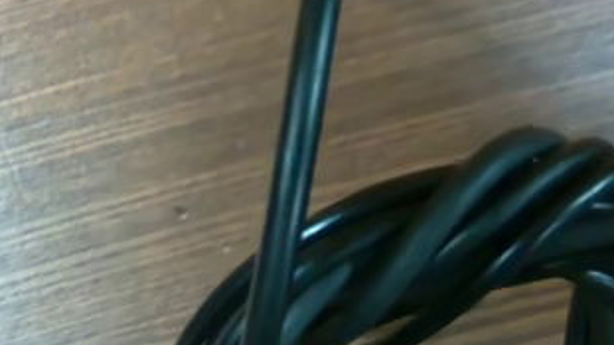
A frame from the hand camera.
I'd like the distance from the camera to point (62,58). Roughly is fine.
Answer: about 17 centimeters
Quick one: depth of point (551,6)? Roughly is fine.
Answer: about 19 centimeters
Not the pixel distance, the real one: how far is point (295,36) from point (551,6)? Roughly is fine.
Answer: about 7 centimeters
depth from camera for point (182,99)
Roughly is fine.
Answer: about 18 centimeters
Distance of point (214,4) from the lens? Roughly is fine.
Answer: about 18 centimeters
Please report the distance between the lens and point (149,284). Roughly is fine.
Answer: about 17 centimeters
